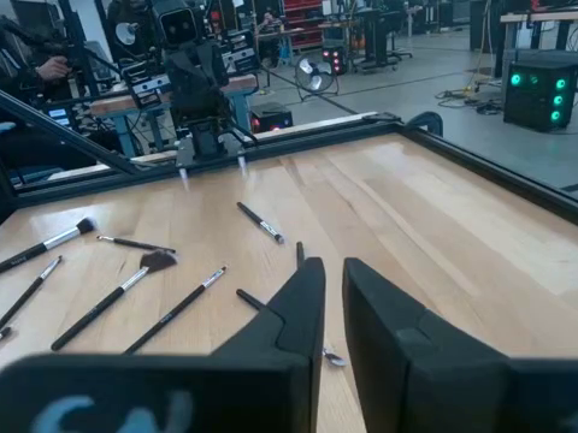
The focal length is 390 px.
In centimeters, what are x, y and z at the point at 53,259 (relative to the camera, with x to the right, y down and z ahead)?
(-30.9, 5.6, 51.9)

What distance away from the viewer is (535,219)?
43.7 centimetres

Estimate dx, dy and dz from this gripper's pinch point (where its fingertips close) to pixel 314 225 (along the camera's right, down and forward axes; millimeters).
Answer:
(20, -7, 389)

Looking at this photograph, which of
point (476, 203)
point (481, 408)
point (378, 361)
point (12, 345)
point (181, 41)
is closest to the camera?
point (481, 408)

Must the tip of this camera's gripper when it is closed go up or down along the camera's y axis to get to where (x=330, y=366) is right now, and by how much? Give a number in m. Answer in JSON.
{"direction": "down", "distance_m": 0.096}

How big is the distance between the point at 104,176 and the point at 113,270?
1.217 ft

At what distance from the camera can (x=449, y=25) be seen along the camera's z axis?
489.6cm

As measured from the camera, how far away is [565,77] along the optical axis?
111.65 inches

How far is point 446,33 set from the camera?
199.43 inches

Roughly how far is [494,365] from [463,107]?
4.15 m

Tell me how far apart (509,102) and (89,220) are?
3.60 m

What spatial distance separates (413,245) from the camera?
426mm

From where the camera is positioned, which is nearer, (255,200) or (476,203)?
(476,203)

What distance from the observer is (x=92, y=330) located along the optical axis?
0.38m

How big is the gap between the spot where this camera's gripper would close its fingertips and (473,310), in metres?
0.27

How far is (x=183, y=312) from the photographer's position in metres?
0.38

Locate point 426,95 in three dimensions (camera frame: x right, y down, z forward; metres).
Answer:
(1.344, -1.179, 3.800)

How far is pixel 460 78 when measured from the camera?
4033 mm

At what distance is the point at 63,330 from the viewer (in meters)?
0.38

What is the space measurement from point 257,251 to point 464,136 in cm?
310.0

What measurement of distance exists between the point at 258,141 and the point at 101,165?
1.090ft

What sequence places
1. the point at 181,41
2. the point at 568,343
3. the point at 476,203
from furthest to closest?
the point at 181,41, the point at 476,203, the point at 568,343

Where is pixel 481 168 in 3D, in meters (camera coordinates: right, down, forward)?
(0.282, -0.070, 0.570)

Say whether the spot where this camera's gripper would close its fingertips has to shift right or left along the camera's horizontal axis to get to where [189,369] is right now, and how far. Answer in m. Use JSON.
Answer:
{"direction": "left", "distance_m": 0.021}

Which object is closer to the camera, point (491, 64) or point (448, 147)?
point (448, 147)

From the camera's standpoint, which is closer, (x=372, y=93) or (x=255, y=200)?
(x=255, y=200)

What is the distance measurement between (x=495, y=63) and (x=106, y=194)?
4.35 metres
